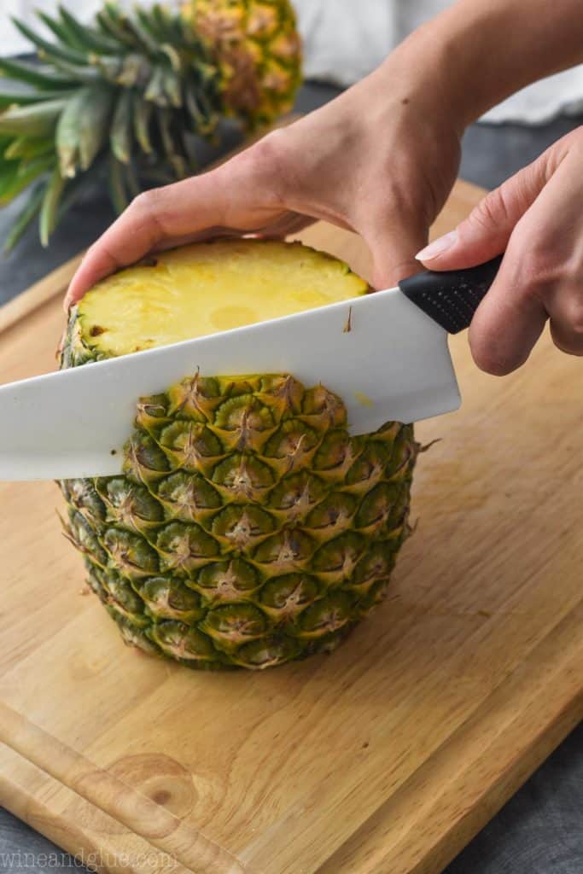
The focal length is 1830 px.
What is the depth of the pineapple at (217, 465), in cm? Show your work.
Edges: (247, 239), (244, 667)
Physical size ≈ 14.4 cm
Apparent size = √((247 - 244)² + (667 - 239)²) = 428 px
Distance from the camera = focal length · physical size / apparent size = 1830 · 14.4 / 428 = 61.6 cm
